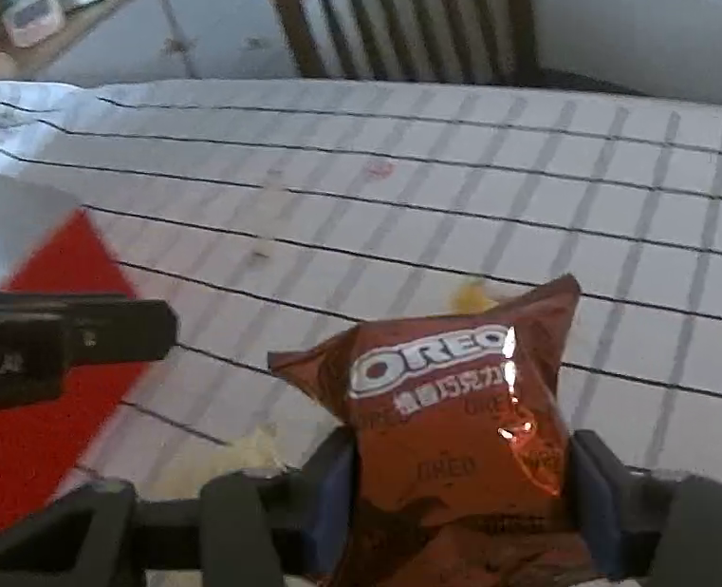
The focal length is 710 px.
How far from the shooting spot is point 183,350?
1.356 ft

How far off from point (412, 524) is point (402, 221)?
0.325m

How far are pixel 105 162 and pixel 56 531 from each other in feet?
1.908

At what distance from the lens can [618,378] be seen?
317mm

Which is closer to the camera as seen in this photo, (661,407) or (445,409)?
(445,409)

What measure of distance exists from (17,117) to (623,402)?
2.338ft

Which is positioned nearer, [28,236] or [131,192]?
[28,236]

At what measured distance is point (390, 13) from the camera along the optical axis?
1014 mm

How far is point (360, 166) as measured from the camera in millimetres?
492

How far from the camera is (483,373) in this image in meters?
0.135

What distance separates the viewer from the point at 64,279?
345 millimetres

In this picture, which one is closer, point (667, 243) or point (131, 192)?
point (667, 243)

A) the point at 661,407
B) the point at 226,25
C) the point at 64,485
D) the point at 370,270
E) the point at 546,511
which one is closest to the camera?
the point at 546,511

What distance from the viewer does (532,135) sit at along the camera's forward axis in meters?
0.465

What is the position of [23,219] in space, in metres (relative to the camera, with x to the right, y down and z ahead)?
(-0.224, -0.046, 0.426)

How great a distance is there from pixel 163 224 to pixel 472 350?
413 millimetres

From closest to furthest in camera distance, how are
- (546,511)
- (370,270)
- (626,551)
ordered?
(626,551), (546,511), (370,270)

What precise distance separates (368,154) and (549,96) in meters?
0.141

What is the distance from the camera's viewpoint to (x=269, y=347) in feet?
1.292

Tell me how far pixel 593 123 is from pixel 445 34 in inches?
28.17

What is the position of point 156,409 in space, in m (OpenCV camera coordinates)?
(-0.117, 0.065, 0.384)

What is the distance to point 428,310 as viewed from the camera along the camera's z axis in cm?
38.1

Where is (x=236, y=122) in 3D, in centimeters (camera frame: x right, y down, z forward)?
(-10.9, -14.5, 58.8)
